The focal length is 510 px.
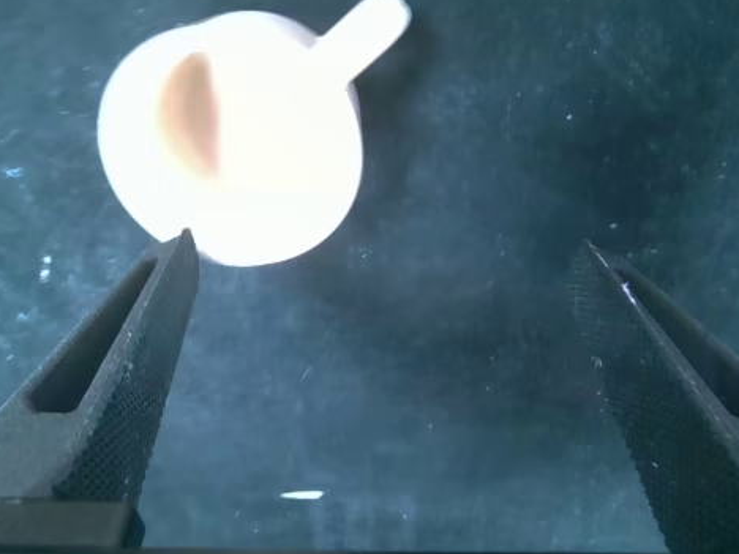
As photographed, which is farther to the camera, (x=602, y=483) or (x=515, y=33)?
(x=602, y=483)

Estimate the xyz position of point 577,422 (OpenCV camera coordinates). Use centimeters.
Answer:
(8.6, 6.0, 21.5)

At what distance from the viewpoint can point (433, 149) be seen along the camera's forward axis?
149mm

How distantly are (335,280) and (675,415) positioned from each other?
10.9cm

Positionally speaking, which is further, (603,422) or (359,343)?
(603,422)

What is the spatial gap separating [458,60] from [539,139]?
0.108 ft

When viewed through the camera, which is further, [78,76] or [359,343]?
[359,343]

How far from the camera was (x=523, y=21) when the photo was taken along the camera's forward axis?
0.428 ft

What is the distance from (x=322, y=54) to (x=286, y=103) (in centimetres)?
1.5

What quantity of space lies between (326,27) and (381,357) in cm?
11.5

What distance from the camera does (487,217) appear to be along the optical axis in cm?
16.2

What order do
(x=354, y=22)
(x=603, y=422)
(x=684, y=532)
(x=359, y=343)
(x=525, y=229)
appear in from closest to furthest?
1. (x=684, y=532)
2. (x=354, y=22)
3. (x=525, y=229)
4. (x=359, y=343)
5. (x=603, y=422)

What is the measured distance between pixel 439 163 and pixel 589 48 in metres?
0.048

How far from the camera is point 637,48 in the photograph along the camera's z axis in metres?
0.135

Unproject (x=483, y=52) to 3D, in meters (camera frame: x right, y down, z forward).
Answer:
(0.030, -0.058, 0.135)

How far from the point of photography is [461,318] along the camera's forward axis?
185 millimetres

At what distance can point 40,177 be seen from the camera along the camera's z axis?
15.0 cm

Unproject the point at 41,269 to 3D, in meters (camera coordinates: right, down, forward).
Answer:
(-0.112, -0.003, 0.168)

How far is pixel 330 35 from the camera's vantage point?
12.5 cm

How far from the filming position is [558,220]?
0.535 feet

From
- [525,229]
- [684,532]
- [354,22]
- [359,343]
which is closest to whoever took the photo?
[684,532]

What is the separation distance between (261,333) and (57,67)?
10.4 centimetres

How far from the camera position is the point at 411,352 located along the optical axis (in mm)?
194
